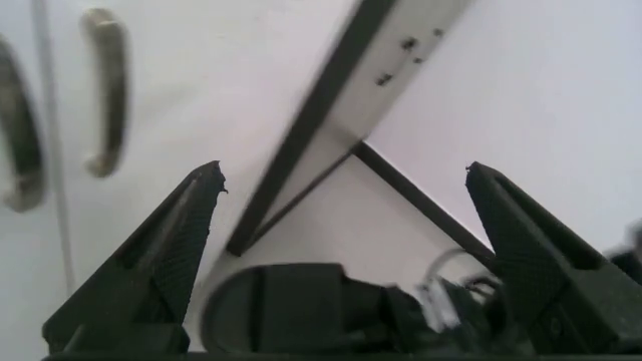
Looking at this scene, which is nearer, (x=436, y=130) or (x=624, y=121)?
(x=624, y=121)

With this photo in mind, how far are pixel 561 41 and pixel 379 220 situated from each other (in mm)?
756

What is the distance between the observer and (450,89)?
40.10 inches

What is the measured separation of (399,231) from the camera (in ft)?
4.055

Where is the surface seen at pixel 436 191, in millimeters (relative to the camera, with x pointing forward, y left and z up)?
(1233, -445, -28)

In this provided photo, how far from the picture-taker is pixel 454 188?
3.909ft

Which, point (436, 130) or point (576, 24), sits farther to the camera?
point (436, 130)

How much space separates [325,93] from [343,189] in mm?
807

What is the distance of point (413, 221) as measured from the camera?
1.316 m

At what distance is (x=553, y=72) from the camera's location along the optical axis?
0.884 meters

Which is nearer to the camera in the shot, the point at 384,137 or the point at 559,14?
the point at 559,14

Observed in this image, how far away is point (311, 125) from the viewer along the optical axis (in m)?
0.461

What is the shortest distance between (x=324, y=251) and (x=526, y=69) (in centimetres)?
78.4

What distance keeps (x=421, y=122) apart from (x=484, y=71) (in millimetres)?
245

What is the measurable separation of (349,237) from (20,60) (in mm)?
1026

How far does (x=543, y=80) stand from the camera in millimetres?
901

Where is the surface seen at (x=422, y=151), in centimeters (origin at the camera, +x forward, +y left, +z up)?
(117.4, -37.2, 11.5)

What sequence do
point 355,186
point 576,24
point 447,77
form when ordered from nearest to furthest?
point 576,24
point 447,77
point 355,186

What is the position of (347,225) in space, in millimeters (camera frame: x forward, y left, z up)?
(1119, -95, -142)

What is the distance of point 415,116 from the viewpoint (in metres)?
1.114

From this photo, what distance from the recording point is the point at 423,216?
4.471 ft

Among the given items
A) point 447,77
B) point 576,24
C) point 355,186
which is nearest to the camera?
point 576,24

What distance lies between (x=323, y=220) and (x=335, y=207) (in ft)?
0.273
